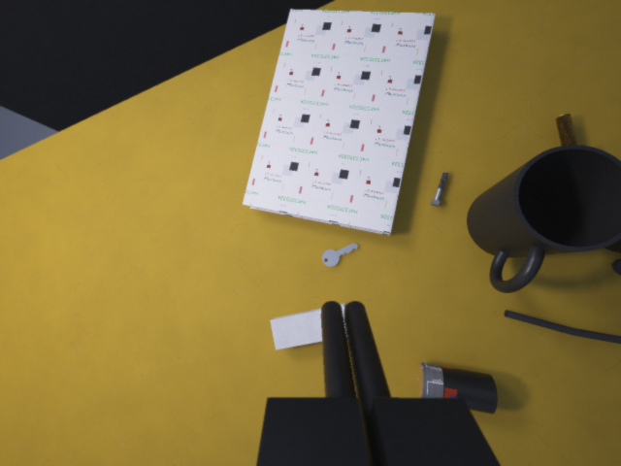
As far as I can tell, the battery near (458, 386) is 26.0 cm from the camera.
The estimated distance from the block near (298, 328) to the book near (341, 116) is 23.4 cm.
As far as I can tell, the book near (341, 116) is 32.4 cm from the camera.
The key near (336, 255) sits 32.5 cm from the camera.
